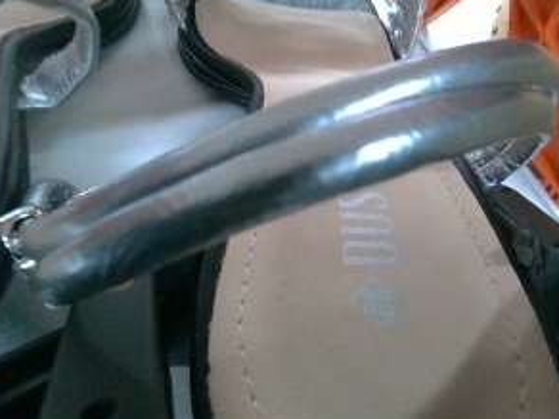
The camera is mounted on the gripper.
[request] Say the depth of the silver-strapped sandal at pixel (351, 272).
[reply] 2.9 inches.
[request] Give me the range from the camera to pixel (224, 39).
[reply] Close to 5.9 inches.
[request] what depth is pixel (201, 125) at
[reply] Approximately 5.9 inches.
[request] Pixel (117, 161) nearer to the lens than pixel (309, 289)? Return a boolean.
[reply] False
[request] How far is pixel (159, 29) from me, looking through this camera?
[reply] Roughly 7.3 inches.
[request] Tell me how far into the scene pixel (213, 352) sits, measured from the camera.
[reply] I'd estimate 2.6 inches.
